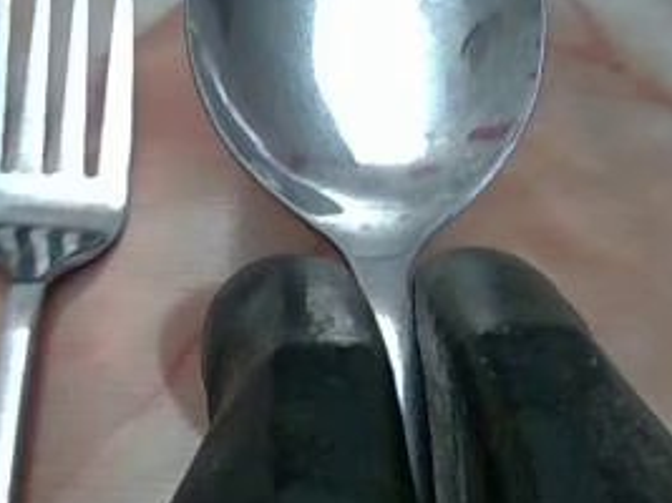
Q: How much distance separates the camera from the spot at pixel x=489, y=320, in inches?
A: About 3.1 in
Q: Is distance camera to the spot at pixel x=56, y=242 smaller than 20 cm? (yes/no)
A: Yes
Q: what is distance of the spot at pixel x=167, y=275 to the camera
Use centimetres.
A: About 13.7 cm
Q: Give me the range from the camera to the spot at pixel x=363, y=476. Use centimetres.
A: About 6.4 cm
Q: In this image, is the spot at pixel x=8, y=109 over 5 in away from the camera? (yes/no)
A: Yes
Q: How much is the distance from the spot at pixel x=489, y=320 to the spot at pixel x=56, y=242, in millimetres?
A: About 75 mm
